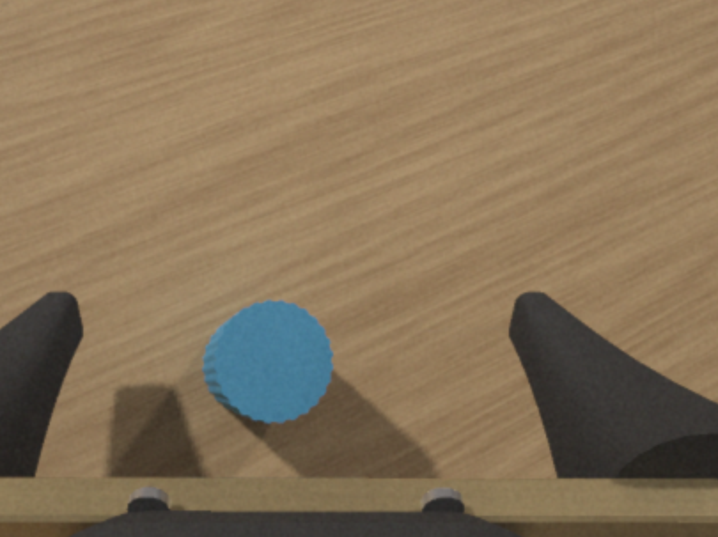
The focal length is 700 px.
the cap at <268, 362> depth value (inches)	4.8
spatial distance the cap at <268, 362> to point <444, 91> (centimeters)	8.6
